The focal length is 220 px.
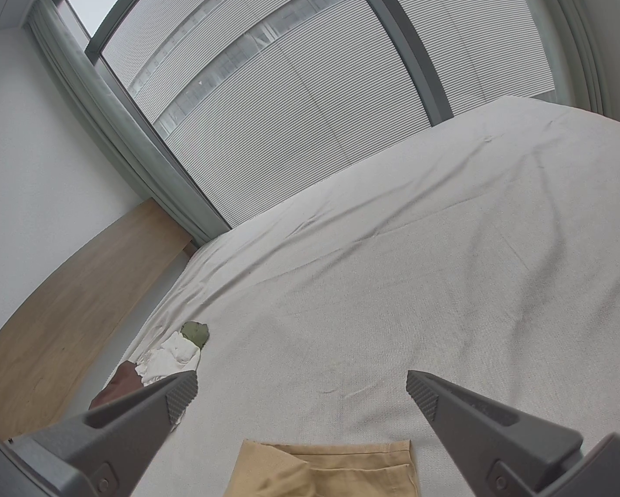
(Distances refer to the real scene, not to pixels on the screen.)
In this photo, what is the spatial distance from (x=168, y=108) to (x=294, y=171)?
839 millimetres

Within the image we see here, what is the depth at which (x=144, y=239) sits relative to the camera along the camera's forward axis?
1101 mm

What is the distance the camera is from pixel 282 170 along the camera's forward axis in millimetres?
1214

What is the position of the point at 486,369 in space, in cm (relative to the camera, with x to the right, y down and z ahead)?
(18.1, 11.9, 17.6)

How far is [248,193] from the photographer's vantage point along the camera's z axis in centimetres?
130.5

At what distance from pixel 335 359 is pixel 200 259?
1086mm

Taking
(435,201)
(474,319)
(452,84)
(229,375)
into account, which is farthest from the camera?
(452,84)

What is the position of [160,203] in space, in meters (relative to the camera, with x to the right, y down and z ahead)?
(-0.927, -0.293, 1.233)

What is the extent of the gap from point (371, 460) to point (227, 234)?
1267mm

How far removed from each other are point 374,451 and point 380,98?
1.255 metres

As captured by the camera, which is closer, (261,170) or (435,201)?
(435,201)

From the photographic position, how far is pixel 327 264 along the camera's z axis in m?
0.485

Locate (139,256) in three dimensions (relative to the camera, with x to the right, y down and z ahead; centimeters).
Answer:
(-92.1, 3.4, 103.3)

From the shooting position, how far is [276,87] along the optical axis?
983mm

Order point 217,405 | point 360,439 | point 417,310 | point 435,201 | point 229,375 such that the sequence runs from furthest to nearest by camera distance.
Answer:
point 435,201
point 229,375
point 217,405
point 417,310
point 360,439

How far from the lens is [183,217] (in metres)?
1.292

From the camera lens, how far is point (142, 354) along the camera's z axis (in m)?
0.637

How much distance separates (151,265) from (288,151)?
972mm

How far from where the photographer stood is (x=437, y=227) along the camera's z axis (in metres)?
0.382

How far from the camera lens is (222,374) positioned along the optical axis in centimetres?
38.6

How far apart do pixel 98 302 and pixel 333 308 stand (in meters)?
1.076

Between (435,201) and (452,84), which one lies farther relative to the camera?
(452,84)

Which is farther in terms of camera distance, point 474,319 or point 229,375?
point 229,375
